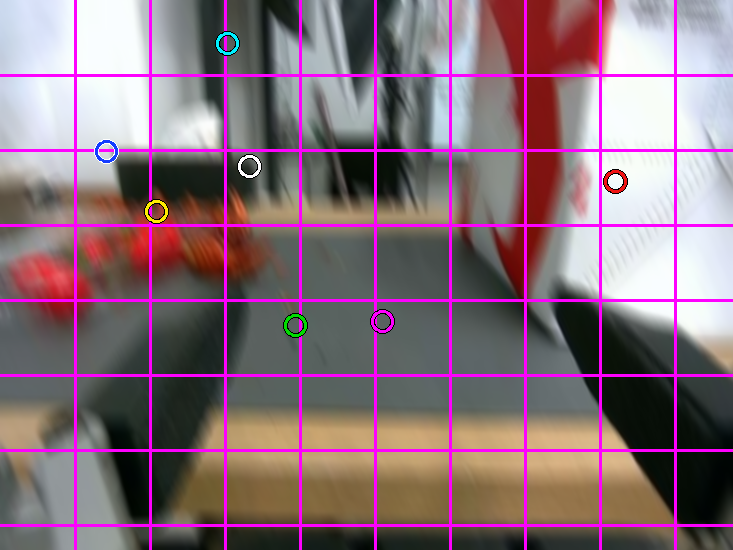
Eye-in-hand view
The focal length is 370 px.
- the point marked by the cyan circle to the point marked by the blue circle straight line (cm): 42.9
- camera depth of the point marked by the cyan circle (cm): 102.9
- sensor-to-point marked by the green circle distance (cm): 27.3
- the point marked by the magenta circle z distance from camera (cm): 27.8
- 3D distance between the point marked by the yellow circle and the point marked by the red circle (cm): 51.3
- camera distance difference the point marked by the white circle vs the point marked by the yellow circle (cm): 26.9
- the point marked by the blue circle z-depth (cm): 75.5
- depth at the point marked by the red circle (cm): 23.1
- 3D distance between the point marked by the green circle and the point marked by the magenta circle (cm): 6.4
